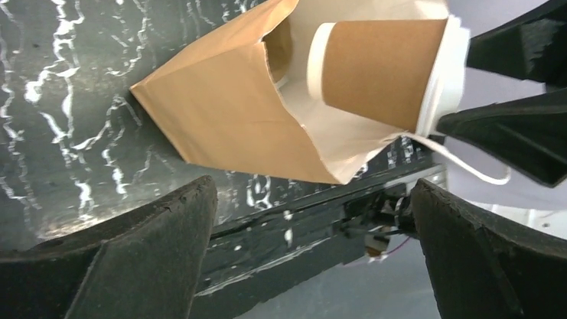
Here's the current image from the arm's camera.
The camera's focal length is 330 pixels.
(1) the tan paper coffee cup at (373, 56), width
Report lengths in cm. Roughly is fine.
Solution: about 9 cm
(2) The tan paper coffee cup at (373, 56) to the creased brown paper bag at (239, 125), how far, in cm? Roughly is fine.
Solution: about 11 cm
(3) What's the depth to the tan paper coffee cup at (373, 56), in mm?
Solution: about 222 mm
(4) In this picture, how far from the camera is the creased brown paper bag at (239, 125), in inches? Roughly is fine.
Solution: about 10 in
